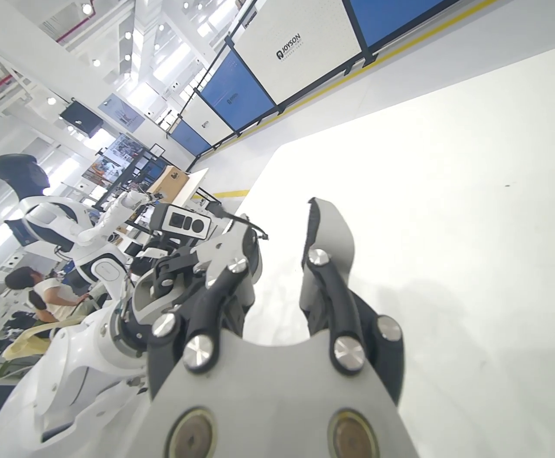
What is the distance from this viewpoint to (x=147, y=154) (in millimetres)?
4109

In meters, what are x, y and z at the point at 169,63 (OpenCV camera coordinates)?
(-2.730, -3.351, 4.300)

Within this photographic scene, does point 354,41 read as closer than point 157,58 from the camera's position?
Yes

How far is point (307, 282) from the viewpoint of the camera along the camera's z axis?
0.086m

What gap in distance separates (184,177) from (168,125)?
3.723 m

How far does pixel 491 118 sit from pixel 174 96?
5884 mm

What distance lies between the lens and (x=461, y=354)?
16.8 cm

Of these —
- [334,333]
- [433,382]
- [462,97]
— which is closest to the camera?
[334,333]

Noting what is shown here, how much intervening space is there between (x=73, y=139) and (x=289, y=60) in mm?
4287

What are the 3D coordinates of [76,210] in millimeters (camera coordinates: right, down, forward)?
(-1151, -21, 1028)

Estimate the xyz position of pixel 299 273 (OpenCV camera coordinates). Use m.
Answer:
(0.013, 0.099, 0.327)

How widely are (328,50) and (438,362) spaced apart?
9.212 ft

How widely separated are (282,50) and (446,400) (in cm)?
305.1

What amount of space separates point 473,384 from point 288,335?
0.199 m

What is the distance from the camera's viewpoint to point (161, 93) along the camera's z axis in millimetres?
4472

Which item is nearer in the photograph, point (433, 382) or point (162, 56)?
point (433, 382)

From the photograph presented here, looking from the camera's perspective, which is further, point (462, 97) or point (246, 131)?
point (246, 131)

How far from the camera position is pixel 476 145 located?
25.4 centimetres

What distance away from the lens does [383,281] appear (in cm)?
23.9

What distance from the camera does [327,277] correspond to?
0.256ft

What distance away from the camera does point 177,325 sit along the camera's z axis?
0.218ft

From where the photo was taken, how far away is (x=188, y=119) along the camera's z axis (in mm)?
4108

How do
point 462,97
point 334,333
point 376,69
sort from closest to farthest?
1. point 334,333
2. point 462,97
3. point 376,69
